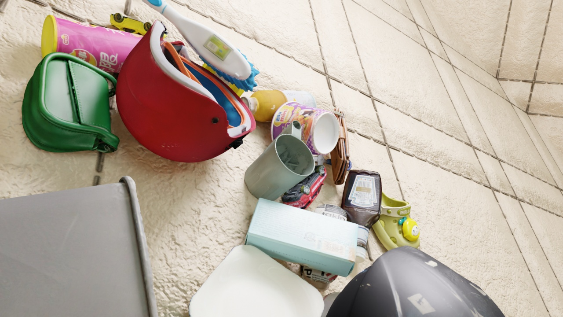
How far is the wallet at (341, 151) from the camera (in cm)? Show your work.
Opposite edges: (336, 108), (341, 184)
True size ≈ 15.9 cm
Apparent size = sqrt((341 - 336)^2 + (184 - 108)^2) = 76 px
Focal length ≈ 400 px
Depth = focal length * true size / apparent size = 400 * 15.9 / 76 = 83.7 cm
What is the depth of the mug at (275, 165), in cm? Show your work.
Opposite edges: (253, 196), (305, 143)
True size ≈ 13.2 cm
Apparent size = sqrt((305 - 253)^2 + (196 - 143)^2) = 74 px
Depth = focal length * true size / apparent size = 400 * 13.2 / 74 = 71.4 cm
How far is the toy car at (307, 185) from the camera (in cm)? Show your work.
Opposite edges: (283, 203), (325, 168)
True size ≈ 10.4 cm
Apparent size = sqrt((325 - 283)^2 + (203 - 168)^2) = 55 px
Depth = focal length * true size / apparent size = 400 * 10.4 / 55 = 75.6 cm
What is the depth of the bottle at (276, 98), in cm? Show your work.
Opposite edges: (250, 111), (309, 93)
True size ≈ 12.7 cm
Apparent size = sqrt((309 - 250)^2 + (111 - 93)^2) = 62 px
Depth = focal length * true size / apparent size = 400 * 12.7 / 62 = 81.9 cm
